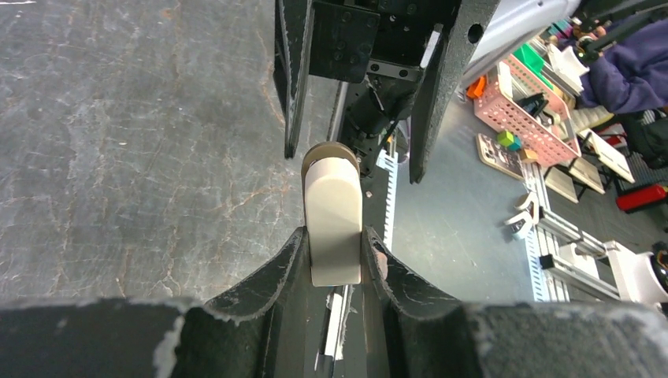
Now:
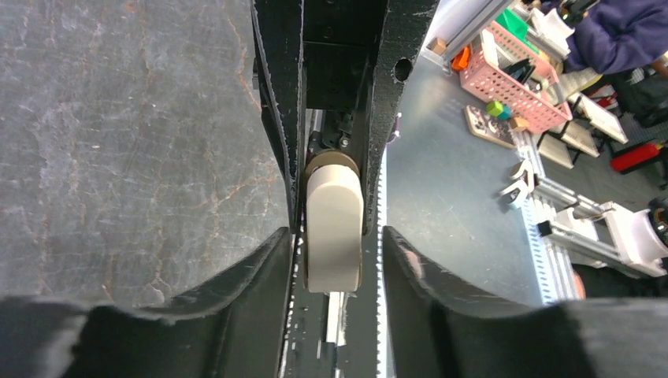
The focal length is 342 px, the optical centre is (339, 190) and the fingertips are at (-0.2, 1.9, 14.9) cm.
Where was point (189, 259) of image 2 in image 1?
[200, 260]
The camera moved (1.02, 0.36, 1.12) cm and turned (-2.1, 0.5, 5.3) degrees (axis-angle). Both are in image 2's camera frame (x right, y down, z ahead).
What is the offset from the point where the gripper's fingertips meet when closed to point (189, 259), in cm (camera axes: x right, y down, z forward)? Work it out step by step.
Same point in image 1: (200, 260)
Lens distortion: small
Corrected for the turn = (200, 260) rotated by (2.1, -0.5, -5.3) degrees = (204, 260)
Parallax in x = 204 - 189 = 15 px
Pixels from centre = 204 - 339 = -135 px
Depth = (focal length * move right - pixels from centre * move ahead) / parallax = (342 * 1.02 - (-135) * 1.12) / 15 = (348.84 - (-151.2)) / 15 = 500.04 / 15 = 33.3 cm
Right of the camera = (x - centre x) * depth / focal length = (189 - 339) * 33.3 / 342 = -14.6 cm
Down from the camera = (y - centre y) * depth / focal length = (259 - 190) * 33.3 / 342 = 6.7 cm
From the fingertips = (right, down, depth) - fingertips = (-14.6, 6.7, 33.3) - (-0.2, 1.9, 14.9) = (-14.4, 4.8, 18.4) cm
Would the fingertips close on that exact spot? no
